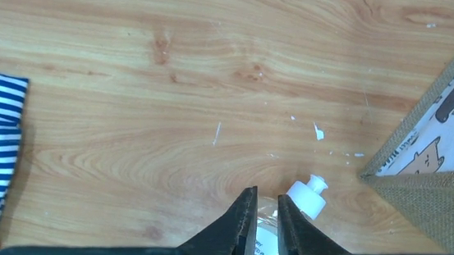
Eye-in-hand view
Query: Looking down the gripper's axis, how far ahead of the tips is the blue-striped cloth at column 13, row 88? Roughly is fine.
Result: Looks like 6 in.
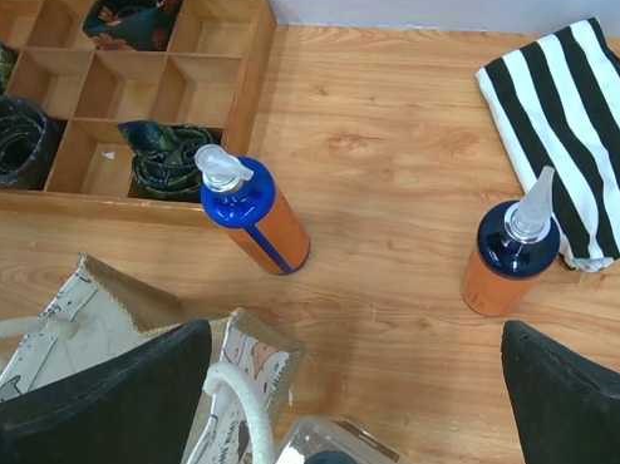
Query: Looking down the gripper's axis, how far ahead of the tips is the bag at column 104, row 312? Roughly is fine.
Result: Looks like 4 in.
